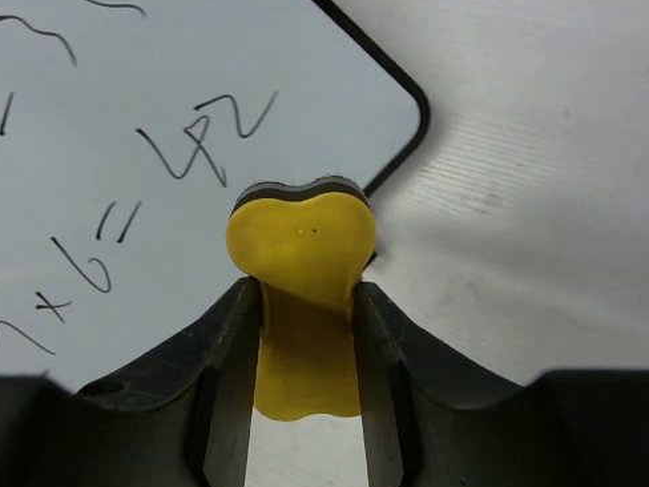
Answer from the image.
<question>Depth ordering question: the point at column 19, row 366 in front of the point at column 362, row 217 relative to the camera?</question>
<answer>no</answer>
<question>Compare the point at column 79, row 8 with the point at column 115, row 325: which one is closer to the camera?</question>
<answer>the point at column 79, row 8</answer>
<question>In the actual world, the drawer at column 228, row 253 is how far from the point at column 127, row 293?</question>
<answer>not in frame</answer>
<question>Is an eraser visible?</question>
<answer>yes</answer>
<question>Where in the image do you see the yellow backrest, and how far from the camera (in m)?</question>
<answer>not in the image</answer>
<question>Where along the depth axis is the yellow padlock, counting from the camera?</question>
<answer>no yellow padlock in this image</answer>
